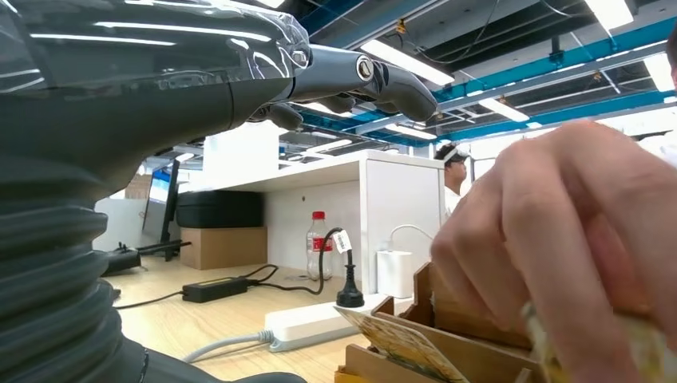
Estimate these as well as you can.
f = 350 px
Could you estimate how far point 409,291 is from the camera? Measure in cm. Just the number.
47.7

